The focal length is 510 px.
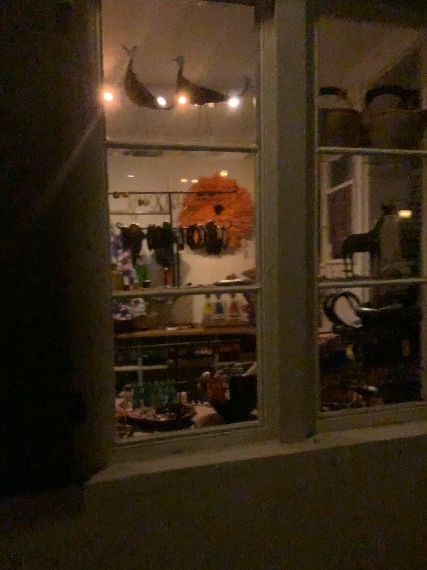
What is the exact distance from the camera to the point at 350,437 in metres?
1.78

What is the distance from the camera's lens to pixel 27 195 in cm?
138

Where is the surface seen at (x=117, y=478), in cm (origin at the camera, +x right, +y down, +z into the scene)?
(-29, 58, 154)

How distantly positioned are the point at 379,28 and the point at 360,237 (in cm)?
136

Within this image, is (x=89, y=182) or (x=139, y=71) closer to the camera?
(x=89, y=182)

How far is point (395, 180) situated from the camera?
9.44 ft

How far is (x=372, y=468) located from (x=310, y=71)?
139 centimetres

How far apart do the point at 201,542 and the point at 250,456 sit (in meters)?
0.31

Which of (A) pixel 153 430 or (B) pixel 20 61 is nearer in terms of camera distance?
(B) pixel 20 61

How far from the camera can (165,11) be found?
2330mm

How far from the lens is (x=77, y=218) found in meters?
1.47

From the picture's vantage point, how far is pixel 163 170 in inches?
182

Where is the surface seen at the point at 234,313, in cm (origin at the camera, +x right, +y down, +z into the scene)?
(19, 26, 460)

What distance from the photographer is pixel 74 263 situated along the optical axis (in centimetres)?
148

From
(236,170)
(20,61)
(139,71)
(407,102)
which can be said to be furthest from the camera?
(236,170)

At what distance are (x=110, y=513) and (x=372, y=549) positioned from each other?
0.95 meters

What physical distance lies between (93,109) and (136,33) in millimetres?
1228

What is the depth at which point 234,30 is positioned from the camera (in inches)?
99.6

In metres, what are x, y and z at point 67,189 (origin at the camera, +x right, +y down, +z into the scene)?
(-0.41, -0.27, 1.45)

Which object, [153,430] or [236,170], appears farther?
[236,170]

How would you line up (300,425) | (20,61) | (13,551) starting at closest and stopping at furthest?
1. (20,61)
2. (13,551)
3. (300,425)

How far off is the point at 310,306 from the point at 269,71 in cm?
81

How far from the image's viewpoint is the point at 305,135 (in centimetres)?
173
